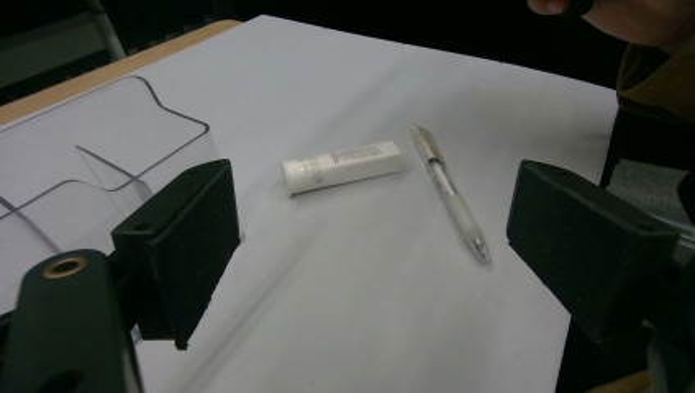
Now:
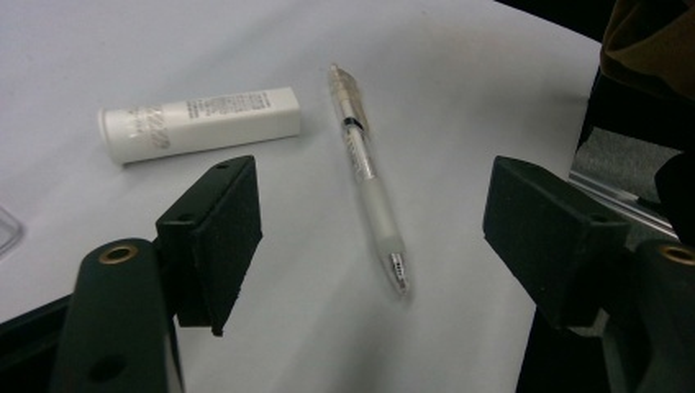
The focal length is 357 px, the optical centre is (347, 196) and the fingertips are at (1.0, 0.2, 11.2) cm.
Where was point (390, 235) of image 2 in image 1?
[471, 228]
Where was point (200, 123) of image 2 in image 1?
[340, 166]
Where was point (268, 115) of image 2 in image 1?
[380, 159]
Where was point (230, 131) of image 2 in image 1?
[358, 170]
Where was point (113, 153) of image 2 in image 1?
[289, 186]
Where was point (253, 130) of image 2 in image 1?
[371, 169]
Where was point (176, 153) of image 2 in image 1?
[324, 185]
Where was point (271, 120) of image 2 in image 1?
[382, 162]
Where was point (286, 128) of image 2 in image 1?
[391, 167]
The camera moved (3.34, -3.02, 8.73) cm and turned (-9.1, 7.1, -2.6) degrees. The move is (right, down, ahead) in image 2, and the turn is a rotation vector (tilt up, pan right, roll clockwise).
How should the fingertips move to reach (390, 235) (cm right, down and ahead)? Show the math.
Same point in image 1: (471, 228)
Lens distortion: small
Without the rotation = (471, 228) rotated by (9.1, -7.1, 2.6) degrees = (423, 175)
Parallax in y = 175 − 235 = -60 px
Pixels from centre = 175 − 196 = -21 px
Depth = (focal length × move down − pixels from centre × move ahead) / parallax = (357 × (-3.02) − (-21) × 8.73) / (-60) = (-1078.14 − (-183.33)) / (-60) = -894.81 / (-60) = 14.9 cm
Right of the camera = (x − centre x) × depth / focal length = (390 − 347) × 14.9 / 357 = 1.8 cm
Down from the camera = (y − centre y) × depth / focal length = (235 − 196) × 14.9 / 357 = 1.6 cm
Offset = (right, down, depth) − fingertips = (1.8, 1.6, 14.9) − (1.0, 0.2, 11.2) = (0.8, 1.4, 3.7) cm
Between the fingers? no
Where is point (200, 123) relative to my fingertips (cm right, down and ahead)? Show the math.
Same point in image 1: (340, 166)
Lens distortion: small
Without the rotation = (340, 166) rotated by (9.1, -7.1, 2.6) degrees = (297, 106)
Parallax in x = 297 − 200 = 97 px
Pixels from centre = 297 − 347 = -50 px
Depth = (focal length × move right − pixels from centre × move ahead) / parallax = (357 × 3.34 − (-50) × 8.73) / 97 = (1192.38 − (-436.5)) / 97 = 1628.88 / 97 = 16.8 cm
Right of the camera = (x − centre x) × depth / focal length = (200 − 347) × 16.8 / 357 = -6.9 cm
Down from the camera = (y − centre y) × depth / focal length = (123 − 196) × 16.8 / 357 = -3.4 cm
Offset = (right, down, depth) − fingertips = (-6.9, -3.4, 16.8) − (1.0, 0.2, 11.2) = (-7.9, -3.6, 5.6) cm
Between the fingers? no
